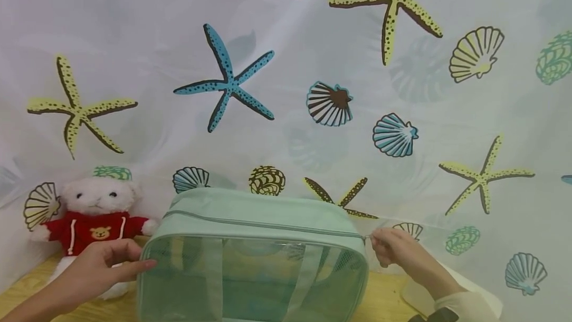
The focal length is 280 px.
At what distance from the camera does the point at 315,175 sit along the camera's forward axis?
61.7 cm

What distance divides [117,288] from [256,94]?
1.539 feet

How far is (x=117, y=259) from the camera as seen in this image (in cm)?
44.0

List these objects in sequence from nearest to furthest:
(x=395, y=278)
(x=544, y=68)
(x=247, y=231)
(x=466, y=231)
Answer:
(x=247, y=231) → (x=544, y=68) → (x=466, y=231) → (x=395, y=278)

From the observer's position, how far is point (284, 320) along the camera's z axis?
0.463 m

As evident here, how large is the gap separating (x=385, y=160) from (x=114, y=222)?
0.596 metres

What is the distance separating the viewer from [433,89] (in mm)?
517

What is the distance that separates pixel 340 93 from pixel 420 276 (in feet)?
1.242

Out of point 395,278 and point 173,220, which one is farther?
point 395,278

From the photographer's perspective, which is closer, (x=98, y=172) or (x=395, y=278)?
(x=98, y=172)

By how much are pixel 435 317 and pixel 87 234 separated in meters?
0.654

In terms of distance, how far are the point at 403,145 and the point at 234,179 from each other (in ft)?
1.235

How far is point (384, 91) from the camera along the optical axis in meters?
0.521

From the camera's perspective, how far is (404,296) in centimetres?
66.2

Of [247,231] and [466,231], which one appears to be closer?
[247,231]

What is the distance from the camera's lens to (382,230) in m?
0.498

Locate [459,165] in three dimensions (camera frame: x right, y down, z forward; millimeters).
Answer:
(378, 11, 581)

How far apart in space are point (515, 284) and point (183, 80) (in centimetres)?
82.8

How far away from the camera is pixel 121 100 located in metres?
0.559

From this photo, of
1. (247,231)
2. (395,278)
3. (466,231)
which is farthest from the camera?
(395,278)

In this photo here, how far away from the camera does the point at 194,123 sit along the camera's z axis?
1.934 ft

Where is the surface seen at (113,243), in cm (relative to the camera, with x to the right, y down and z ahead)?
(-24.9, 13.3, 42.7)

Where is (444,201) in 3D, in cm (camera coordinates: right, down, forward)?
(36.7, 10.5, 62.0)
